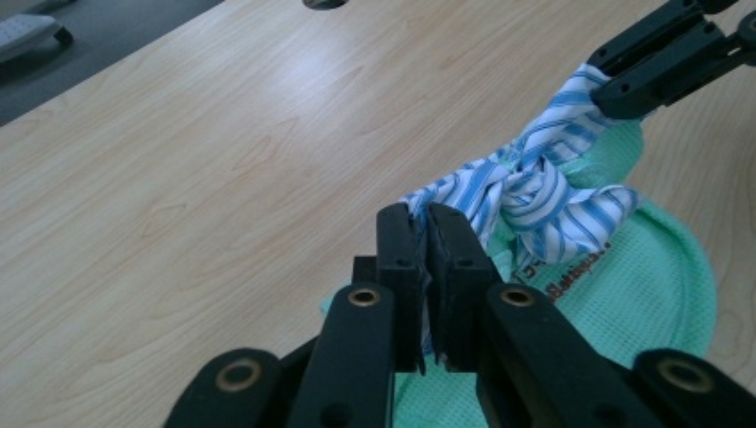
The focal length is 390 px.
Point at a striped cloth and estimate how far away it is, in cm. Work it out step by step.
Pixel: (510, 188)
Edge pixels: (509, 145), (588, 251)
Apparent size = √((588 - 509)² + (251 - 145)²) = 132 px
True size ≈ 4.7 cm
Depth = focal length · true size / apparent size = 390 · 4.7 / 132 = 13.9 cm
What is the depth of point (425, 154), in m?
0.258
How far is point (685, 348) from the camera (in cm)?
17.7
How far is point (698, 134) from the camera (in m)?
0.250
